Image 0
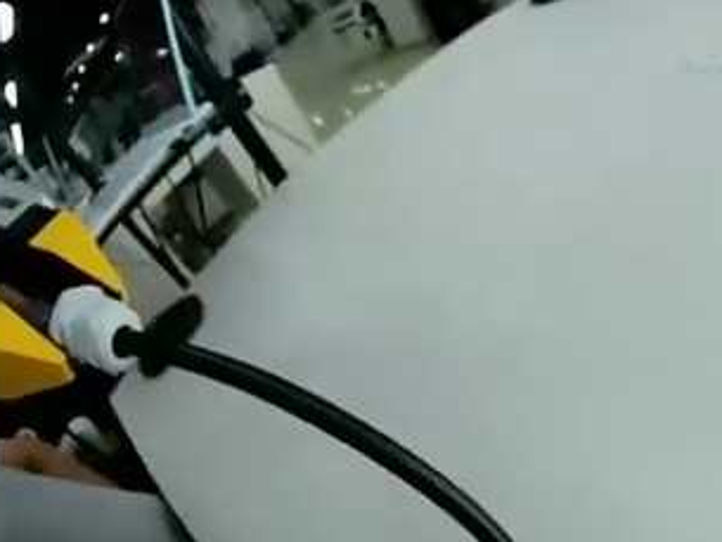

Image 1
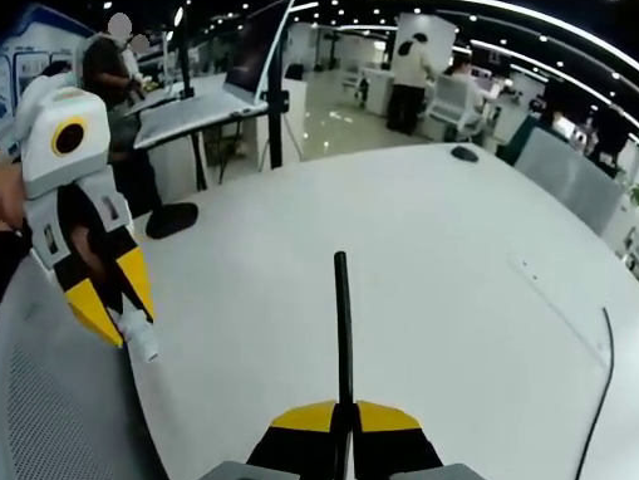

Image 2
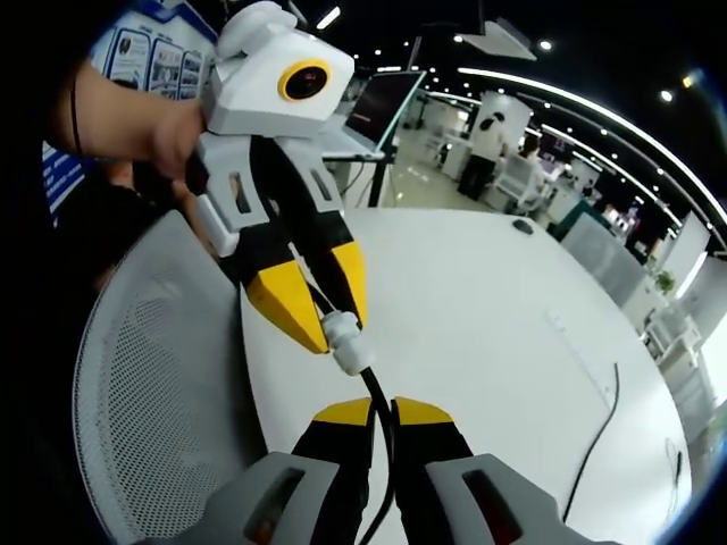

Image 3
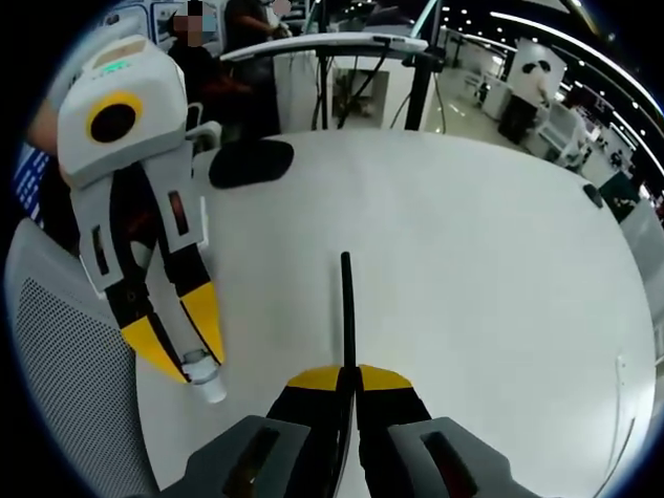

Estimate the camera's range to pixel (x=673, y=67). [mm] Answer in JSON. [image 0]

{"value_mm": 417}

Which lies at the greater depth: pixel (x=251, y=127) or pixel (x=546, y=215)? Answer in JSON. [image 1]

{"value": "pixel (x=251, y=127)"}

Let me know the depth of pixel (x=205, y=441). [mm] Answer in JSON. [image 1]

{"value_mm": 180}

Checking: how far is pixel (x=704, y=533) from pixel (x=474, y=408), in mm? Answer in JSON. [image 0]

{"value_mm": 135}

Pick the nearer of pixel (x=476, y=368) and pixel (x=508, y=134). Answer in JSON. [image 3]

{"value": "pixel (x=476, y=368)"}

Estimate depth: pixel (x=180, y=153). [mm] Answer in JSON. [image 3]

{"value_mm": 103}

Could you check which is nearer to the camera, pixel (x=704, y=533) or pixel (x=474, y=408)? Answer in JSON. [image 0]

{"value": "pixel (x=704, y=533)"}

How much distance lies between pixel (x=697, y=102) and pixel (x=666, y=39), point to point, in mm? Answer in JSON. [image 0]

{"value_mm": 195}

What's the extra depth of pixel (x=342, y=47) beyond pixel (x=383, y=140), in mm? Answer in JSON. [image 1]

{"value_mm": 1384}

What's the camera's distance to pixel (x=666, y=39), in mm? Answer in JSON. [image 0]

{"value_mm": 476}

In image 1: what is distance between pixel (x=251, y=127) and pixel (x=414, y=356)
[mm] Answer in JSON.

{"value_mm": 2070}

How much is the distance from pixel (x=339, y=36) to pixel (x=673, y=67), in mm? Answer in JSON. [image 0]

{"value_mm": 4723}

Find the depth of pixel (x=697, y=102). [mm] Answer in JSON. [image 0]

{"value_mm": 350}

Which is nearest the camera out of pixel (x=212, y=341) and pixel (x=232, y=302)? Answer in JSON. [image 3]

{"value": "pixel (x=212, y=341)"}

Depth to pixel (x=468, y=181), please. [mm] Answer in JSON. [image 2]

{"value_mm": 3246}

